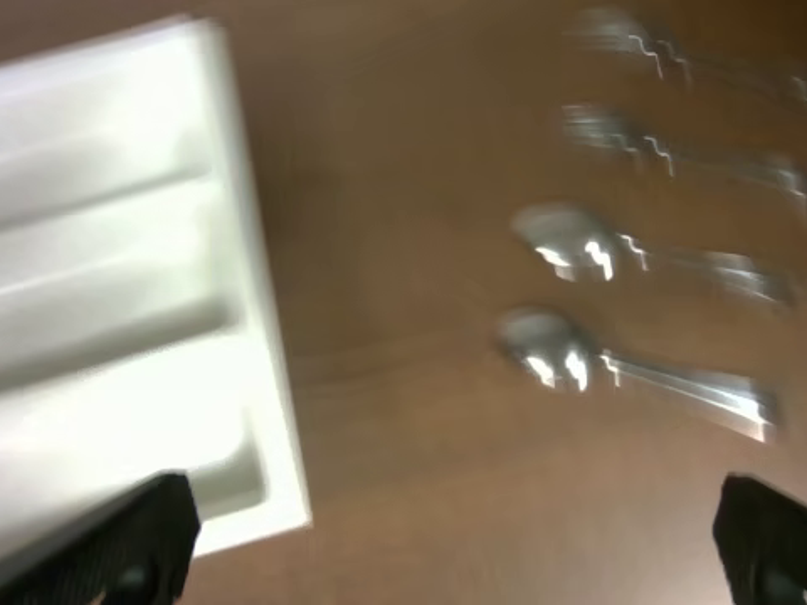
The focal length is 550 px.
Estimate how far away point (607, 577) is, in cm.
32.5
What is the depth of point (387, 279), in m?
0.377
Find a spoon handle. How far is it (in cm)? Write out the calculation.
Location: (732, 269)
Endpoints: (625, 245), (790, 287)
Size in the image = sqrt((790 - 625)**2 + (287 - 245)**2) = 170 px
True size ~ 11.5 cm
Distance = focal length * true size / size in the image = 550 * 11.5 / 170 = 37.2 cm
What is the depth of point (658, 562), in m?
0.326
